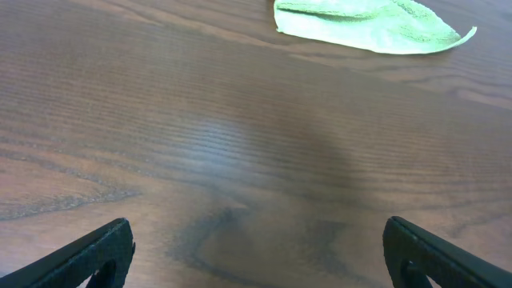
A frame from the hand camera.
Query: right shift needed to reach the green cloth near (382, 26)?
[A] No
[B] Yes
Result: B
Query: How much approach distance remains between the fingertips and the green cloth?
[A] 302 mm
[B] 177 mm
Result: A
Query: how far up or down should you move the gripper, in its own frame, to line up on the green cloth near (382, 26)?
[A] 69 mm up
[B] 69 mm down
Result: A
